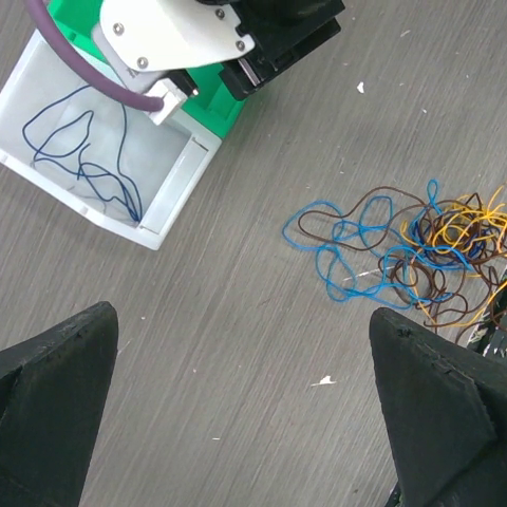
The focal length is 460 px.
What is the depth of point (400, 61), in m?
0.429
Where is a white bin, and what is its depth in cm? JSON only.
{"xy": [169, 150], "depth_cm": 45.3}
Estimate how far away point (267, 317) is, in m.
0.441
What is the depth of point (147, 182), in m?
0.456
